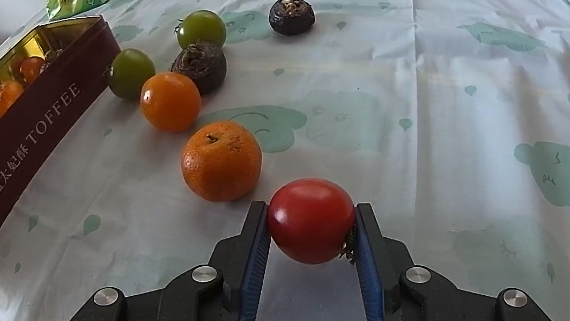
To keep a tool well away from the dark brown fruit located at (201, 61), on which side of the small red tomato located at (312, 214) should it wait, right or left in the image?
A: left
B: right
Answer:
B
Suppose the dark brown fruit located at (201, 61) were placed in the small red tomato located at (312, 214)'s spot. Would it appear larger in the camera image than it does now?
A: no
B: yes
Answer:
B
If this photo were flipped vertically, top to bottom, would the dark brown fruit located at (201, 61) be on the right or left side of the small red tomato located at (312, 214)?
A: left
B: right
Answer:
A
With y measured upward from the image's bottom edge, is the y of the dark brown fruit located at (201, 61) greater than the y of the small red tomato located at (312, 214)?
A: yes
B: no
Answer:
A
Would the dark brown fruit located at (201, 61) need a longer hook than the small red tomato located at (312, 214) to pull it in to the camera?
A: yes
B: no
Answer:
A
